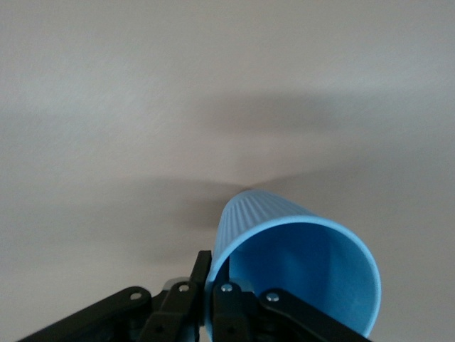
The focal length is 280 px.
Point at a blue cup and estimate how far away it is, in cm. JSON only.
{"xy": [277, 245], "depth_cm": 22.6}
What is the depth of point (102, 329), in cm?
9.4
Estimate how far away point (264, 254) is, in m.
0.229
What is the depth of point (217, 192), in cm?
23.8
